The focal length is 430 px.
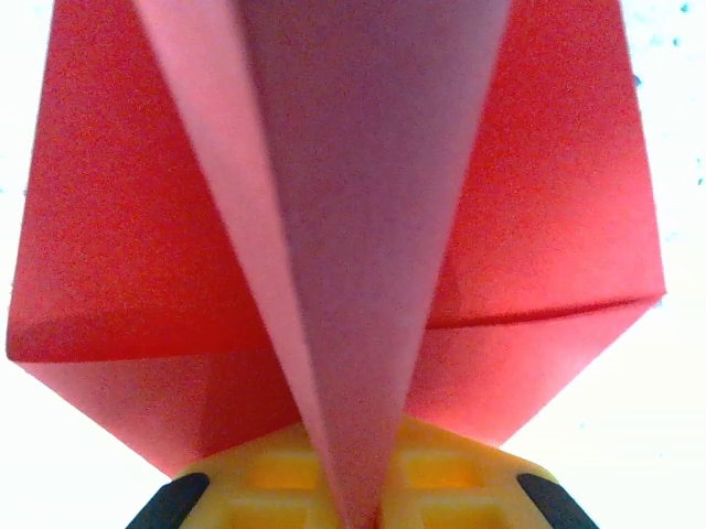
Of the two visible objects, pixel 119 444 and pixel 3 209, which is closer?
pixel 3 209

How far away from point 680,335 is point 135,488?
13.4 centimetres

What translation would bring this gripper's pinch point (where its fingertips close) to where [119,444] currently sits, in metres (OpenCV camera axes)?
(-0.051, 0.002, -0.003)

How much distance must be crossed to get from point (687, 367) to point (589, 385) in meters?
0.029

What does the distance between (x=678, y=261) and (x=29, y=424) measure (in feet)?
0.462

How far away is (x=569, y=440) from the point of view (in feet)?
0.379

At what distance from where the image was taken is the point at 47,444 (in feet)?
0.284

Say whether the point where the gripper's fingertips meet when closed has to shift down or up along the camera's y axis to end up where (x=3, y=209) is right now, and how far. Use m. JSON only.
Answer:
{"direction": "up", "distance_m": 0.044}

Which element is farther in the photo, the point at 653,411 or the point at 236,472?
the point at 653,411

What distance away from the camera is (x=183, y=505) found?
5.5 cm

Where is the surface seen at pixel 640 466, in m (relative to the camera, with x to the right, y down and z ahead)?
(0.085, 0.059, 0.127)

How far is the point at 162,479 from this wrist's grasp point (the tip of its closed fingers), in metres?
0.046

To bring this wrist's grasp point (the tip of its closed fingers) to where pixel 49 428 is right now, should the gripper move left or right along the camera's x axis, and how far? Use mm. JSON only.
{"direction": "left", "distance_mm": 62}

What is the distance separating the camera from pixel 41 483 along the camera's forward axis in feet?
0.296

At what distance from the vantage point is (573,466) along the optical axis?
0.397 feet

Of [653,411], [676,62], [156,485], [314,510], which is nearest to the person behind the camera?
[314,510]

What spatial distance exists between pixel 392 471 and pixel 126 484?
0.067 metres

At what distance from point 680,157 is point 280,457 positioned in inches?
3.69

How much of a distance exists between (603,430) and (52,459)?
0.438 feet

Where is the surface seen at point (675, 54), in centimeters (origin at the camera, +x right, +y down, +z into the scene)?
(5.7, -3.8, 7.5)

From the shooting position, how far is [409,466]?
67mm

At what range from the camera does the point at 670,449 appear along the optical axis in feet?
0.413

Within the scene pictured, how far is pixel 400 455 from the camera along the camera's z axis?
0.068 metres

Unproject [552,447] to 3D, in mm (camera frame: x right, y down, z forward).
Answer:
(53, 48, 116)

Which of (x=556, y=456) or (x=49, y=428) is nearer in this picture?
(x=49, y=428)

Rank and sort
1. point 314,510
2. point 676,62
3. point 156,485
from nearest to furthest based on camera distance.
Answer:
1. point 314,510
2. point 676,62
3. point 156,485

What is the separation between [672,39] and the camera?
7.4 centimetres
